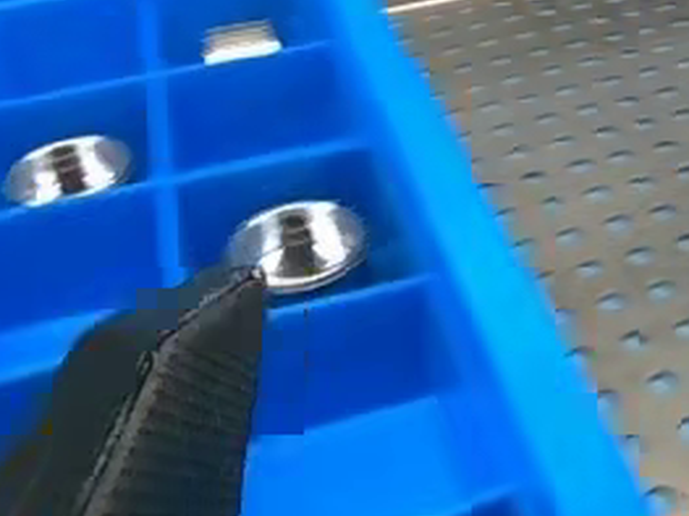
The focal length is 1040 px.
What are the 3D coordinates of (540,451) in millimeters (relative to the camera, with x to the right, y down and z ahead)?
(36, 35, 187)

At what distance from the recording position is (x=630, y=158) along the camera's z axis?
0.340 m

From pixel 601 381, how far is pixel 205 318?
0.625 ft

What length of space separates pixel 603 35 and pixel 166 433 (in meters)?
0.359

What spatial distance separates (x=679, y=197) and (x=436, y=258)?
4.45 inches

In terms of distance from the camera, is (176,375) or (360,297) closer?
(176,375)

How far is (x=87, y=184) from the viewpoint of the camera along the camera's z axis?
0.311 meters

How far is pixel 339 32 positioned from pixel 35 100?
0.096 m

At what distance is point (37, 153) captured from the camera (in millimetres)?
316

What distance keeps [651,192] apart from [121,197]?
162 mm

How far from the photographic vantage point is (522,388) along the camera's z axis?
7.88 inches

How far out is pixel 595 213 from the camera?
318 mm

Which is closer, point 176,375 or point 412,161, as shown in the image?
point 176,375

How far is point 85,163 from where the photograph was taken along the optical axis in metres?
0.314

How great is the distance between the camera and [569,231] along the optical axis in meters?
0.313

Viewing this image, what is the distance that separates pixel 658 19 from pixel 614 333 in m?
0.186

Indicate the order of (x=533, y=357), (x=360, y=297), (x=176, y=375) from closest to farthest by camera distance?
(x=176, y=375) < (x=533, y=357) < (x=360, y=297)

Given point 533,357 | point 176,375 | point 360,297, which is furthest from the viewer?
point 360,297

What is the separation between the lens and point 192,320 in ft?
0.292

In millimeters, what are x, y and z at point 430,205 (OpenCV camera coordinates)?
(21, -13, 252)

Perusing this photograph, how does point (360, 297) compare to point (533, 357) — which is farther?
point (360, 297)

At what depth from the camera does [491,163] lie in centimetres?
34.3

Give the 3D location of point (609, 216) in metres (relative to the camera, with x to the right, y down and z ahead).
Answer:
(0.083, -0.013, 0.316)
